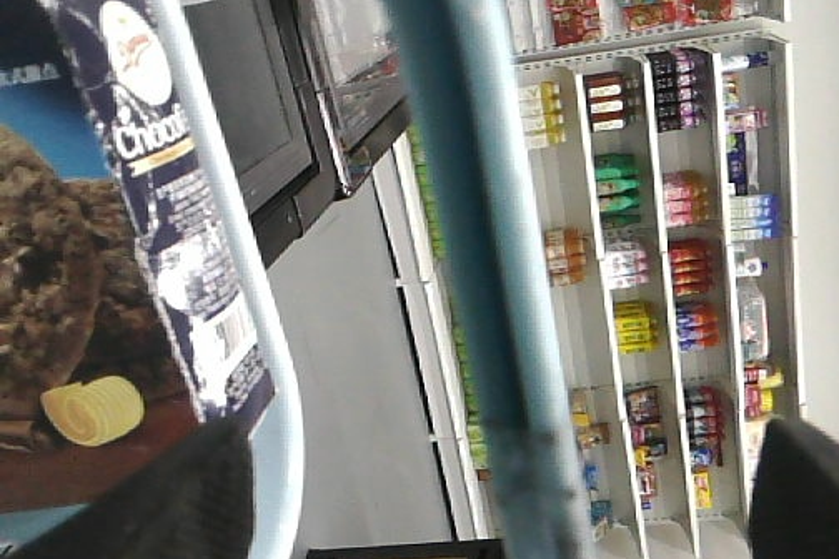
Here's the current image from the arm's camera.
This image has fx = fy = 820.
* **closer to TCP (the cookies at x=102, y=237/the basket at x=287, y=440):** cookies
